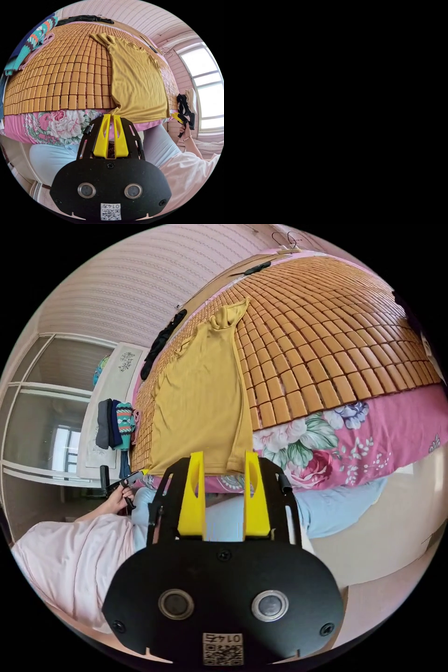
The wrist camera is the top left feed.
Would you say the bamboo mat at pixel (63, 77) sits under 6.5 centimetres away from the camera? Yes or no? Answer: No
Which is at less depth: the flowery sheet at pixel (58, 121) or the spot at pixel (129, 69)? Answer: The flowery sheet at pixel (58, 121)
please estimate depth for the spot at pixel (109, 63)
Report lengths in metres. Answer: 0.220 metres
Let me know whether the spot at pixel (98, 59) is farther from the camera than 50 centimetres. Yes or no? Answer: No
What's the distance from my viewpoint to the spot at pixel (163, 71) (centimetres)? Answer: 51.7 centimetres
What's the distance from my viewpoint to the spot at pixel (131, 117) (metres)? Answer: 0.241 metres
